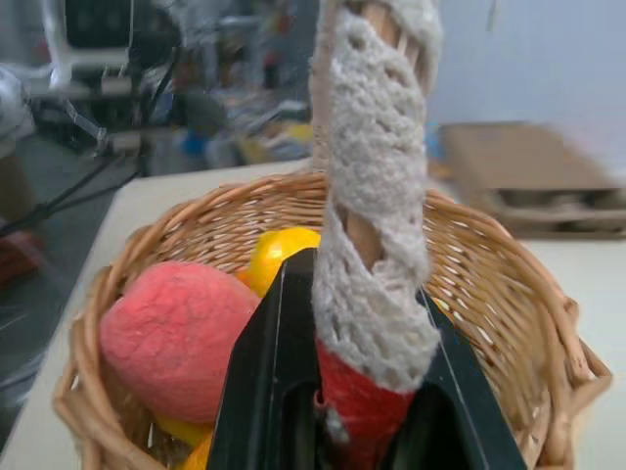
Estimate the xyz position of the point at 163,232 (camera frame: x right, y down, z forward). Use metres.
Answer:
(-0.074, 0.000, 0.199)

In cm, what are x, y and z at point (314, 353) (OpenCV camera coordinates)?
(0.1, 1.9, 6.2)

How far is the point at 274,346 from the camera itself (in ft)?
0.208

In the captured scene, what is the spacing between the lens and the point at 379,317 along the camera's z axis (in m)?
0.056

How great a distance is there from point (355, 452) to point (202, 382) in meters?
0.087

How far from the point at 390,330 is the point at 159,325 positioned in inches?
3.87

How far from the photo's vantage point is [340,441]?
5.9 centimetres

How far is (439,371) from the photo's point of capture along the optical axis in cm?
6.2

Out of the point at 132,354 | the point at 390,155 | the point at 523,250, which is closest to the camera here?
the point at 390,155

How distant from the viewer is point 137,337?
0.416ft

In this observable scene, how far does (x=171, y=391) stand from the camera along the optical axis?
131mm

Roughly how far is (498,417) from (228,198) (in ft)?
0.660

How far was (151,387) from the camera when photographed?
12.9 centimetres

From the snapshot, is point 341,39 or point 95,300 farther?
point 95,300

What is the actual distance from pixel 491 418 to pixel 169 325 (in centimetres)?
10.5

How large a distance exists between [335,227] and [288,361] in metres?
0.023

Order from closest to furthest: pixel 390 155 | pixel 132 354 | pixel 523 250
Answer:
pixel 390 155 < pixel 132 354 < pixel 523 250

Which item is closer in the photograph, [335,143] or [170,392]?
[335,143]

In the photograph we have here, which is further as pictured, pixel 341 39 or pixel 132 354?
pixel 132 354

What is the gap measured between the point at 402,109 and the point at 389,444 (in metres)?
0.052

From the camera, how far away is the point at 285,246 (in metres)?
0.203

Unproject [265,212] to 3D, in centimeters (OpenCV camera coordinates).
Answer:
(-2.7, -1.3, 25.3)

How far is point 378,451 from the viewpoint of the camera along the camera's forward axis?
6.1 centimetres
